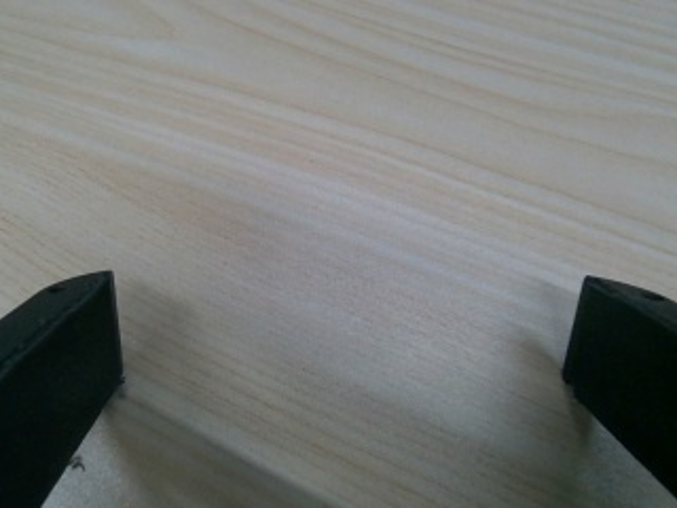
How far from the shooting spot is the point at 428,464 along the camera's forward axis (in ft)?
0.31

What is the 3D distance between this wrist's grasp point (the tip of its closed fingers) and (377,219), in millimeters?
20

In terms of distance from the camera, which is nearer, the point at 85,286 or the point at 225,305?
the point at 85,286

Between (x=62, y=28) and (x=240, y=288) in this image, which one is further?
(x=62, y=28)

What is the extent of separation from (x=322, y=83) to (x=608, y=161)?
0.08 meters

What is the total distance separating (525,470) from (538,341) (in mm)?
28

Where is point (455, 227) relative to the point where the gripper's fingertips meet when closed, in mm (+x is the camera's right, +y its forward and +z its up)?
(31, 6, 13)

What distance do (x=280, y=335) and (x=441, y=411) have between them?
0.04m

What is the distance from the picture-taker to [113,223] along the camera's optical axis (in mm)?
110

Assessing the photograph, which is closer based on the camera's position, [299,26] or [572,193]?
[572,193]

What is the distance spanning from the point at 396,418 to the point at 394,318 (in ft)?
0.07

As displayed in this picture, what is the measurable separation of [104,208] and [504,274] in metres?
0.10

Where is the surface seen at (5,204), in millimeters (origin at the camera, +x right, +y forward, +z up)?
(-85, 110, 13)

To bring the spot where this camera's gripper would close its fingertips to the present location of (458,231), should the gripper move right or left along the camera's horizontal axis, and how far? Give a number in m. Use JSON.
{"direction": "right", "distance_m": 0.031}

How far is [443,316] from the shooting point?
108 millimetres

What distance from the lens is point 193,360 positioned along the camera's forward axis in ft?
0.32

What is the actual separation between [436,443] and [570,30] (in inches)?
5.37

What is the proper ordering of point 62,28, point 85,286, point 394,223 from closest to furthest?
point 85,286 < point 394,223 < point 62,28

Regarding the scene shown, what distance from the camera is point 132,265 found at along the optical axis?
4.17 inches

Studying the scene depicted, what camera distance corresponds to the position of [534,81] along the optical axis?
0.470 feet

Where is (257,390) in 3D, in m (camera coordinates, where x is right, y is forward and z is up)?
(-0.017, 0.096, -0.029)

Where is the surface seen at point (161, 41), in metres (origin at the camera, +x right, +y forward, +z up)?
(-0.056, 0.139, 0.067)

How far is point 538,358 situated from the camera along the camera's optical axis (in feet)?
0.35

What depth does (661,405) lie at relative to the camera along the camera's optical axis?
6.9 cm

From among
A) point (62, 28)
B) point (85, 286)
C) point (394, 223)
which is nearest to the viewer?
point (85, 286)

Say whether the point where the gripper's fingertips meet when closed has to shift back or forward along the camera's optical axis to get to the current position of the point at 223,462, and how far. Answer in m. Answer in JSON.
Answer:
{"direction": "back", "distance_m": 0.023}

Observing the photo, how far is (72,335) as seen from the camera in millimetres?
65
